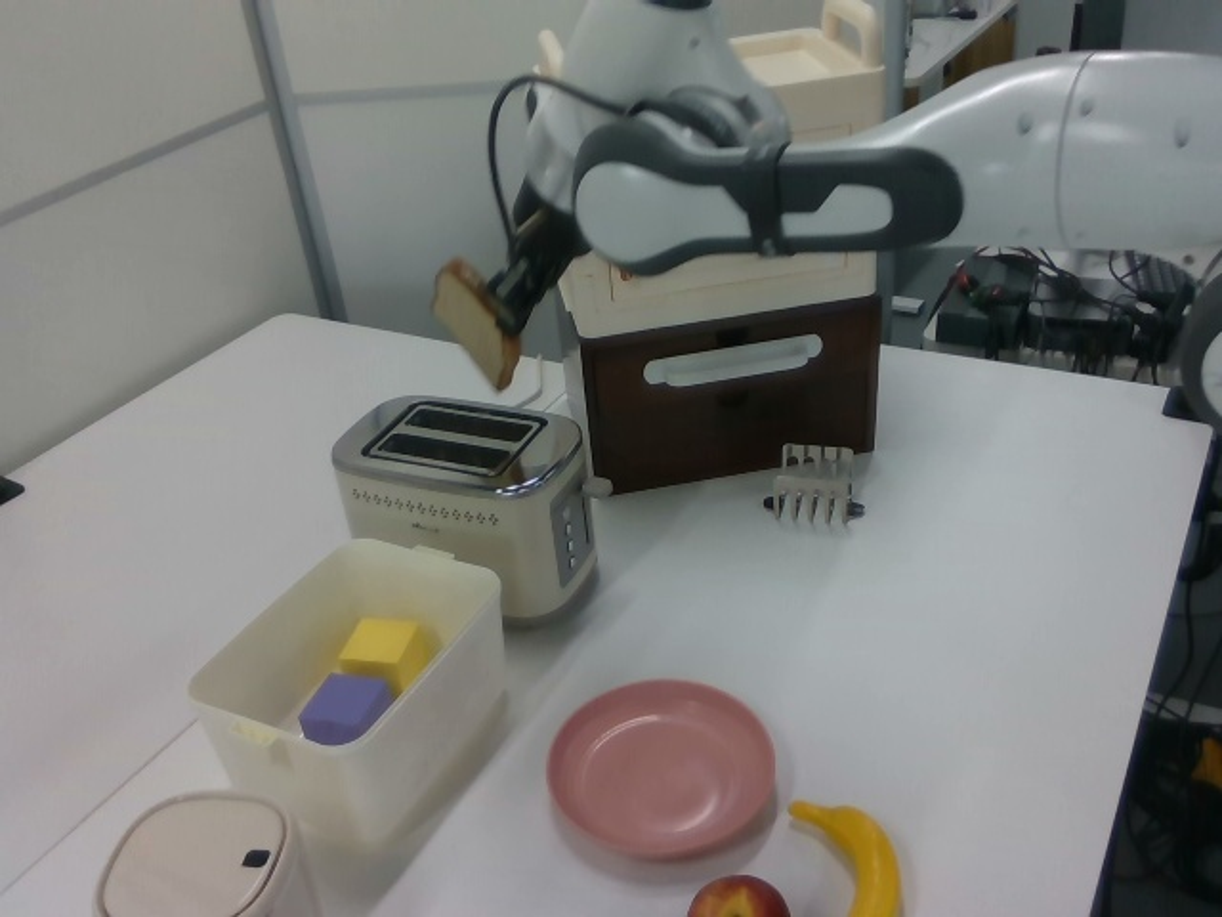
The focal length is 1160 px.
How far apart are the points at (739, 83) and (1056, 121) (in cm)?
23.5
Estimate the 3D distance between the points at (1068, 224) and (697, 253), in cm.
22.3
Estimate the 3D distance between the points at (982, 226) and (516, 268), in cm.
40.5
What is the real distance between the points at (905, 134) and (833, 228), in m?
0.07
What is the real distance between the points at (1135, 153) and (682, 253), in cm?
27.0
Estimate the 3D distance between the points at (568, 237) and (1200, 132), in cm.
46.9
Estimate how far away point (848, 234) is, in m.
0.69
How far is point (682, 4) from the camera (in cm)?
77.4
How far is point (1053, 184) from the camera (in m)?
0.65
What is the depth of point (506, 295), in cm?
95.1
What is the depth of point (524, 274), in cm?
95.6
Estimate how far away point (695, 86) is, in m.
0.80
